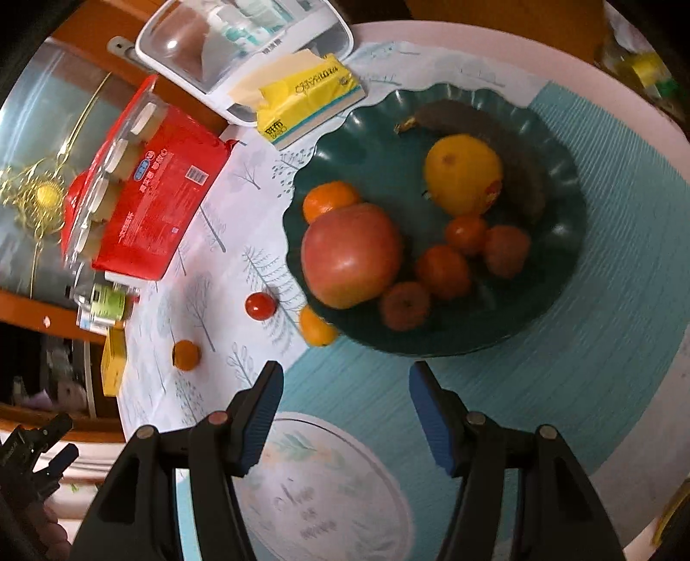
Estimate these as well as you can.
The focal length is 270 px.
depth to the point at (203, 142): 32.8 cm.
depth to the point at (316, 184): 22.8 cm.
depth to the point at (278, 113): 25.0 cm.
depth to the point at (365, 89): 25.8 cm.
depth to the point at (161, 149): 27.3 cm.
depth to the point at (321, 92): 23.4 cm.
